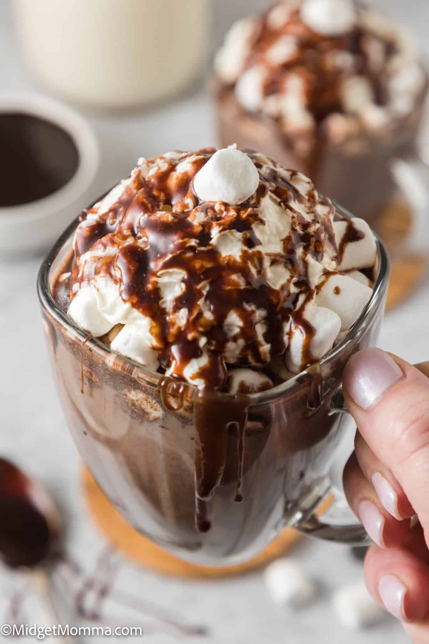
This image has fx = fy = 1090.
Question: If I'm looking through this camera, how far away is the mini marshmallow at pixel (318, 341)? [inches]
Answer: Roughly 10.6 inches from the viewpoint.

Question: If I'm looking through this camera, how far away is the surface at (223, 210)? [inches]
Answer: Roughly 10.7 inches from the viewpoint.

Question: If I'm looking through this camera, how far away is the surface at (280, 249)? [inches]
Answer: Roughly 10.8 inches from the viewpoint.

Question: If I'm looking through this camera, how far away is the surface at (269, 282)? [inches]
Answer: Roughly 10.6 inches from the viewpoint.

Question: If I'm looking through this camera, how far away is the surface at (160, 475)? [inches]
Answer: Roughly 11.7 inches from the viewpoint.

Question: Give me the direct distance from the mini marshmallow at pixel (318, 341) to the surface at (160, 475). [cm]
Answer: My estimate is 6.3 centimeters.

